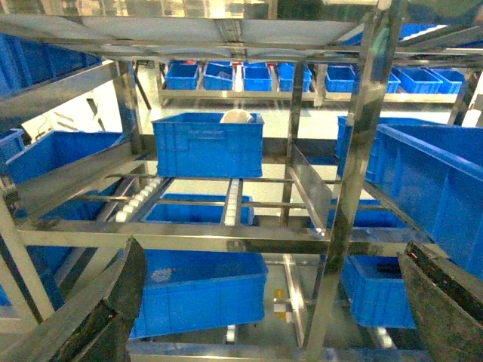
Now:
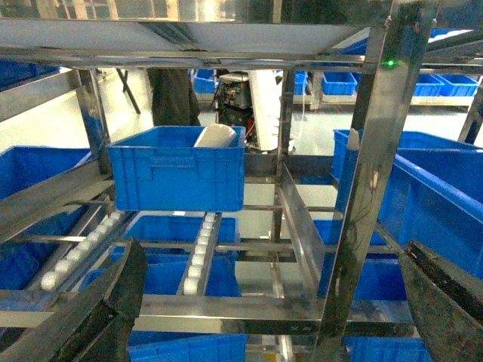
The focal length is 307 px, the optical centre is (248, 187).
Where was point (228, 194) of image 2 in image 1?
[250, 162]
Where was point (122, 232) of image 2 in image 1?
[162, 194]
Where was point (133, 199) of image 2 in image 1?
[172, 166]
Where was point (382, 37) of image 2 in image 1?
[371, 31]
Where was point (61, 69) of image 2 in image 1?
[104, 61]
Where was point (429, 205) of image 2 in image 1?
[412, 161]
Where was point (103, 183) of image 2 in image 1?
[135, 161]
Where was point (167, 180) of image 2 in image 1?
[200, 151]
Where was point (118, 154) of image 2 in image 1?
[161, 129]
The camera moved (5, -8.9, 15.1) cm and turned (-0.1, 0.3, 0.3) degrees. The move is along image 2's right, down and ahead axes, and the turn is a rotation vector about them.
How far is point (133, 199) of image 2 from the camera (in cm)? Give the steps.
Same point in image 1: (172, 166)
Lens distortion: small
Without the rotation = (172, 166) rotated by (0.1, -0.3, -0.3) degrees = (170, 166)
Disparity in x = 170 - 133 = 37 px
Pixels from centre = 170 - 248 = -78 px
Depth = (focal length × move right - pixels from centre × move ahead) / disparity = (307 × 5 - (-78) × 15.1) / 37 = (1535 - (-1177.8)) / 37 = 2712.8 / 37 = 73.3 cm
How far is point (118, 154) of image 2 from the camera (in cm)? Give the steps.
Same point in image 1: (161, 129)
Lens distortion: small
Without the rotation = (161, 129) rotated by (0.1, -0.3, -0.3) degrees = (159, 129)
Disparity in x = 159 - 118 = 41 px
Pixels from centre = 159 - 248 = -89 px
Depth = (focal length × move right - pixels from centre × move ahead) / disparity = (307 × 5 - (-89) × 15.1) / 41 = (1535 - (-1343.9)) / 41 = 2878.9 / 41 = 70.2 cm
